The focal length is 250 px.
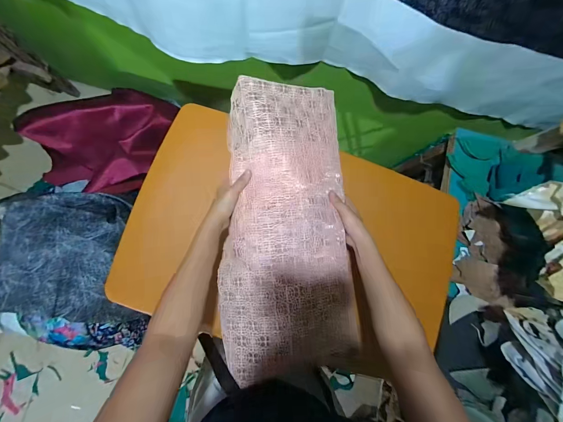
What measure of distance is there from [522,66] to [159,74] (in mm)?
1168

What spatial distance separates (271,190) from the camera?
45.4cm

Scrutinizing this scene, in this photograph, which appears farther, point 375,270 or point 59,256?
point 59,256

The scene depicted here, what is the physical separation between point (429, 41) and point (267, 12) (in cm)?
39.5

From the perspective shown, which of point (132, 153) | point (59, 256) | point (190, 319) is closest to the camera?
point (190, 319)

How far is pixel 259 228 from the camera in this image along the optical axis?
0.441m

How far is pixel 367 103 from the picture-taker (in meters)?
0.981

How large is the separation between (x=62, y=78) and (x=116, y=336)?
120.4cm

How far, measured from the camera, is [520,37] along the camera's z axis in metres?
0.506

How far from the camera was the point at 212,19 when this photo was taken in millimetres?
638

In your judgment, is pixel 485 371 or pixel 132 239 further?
pixel 485 371

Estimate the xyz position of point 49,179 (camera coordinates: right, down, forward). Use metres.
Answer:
(-1.011, -0.137, 1.097)

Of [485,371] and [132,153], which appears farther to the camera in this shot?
[132,153]

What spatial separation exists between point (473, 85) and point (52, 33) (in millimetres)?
1490

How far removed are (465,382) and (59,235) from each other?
1.156m

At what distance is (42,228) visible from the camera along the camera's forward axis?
2.166 feet

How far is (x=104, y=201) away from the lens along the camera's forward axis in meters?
0.774

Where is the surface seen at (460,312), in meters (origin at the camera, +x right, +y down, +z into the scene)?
(0.504, 0.285, 0.709)

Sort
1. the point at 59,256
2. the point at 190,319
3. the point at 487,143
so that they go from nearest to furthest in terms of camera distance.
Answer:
the point at 190,319
the point at 59,256
the point at 487,143

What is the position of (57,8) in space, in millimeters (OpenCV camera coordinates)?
(-818, -742, 921)

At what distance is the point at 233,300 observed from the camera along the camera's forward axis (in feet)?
1.470

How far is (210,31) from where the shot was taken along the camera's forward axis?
2.169 feet

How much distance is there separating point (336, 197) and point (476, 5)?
44.8 cm
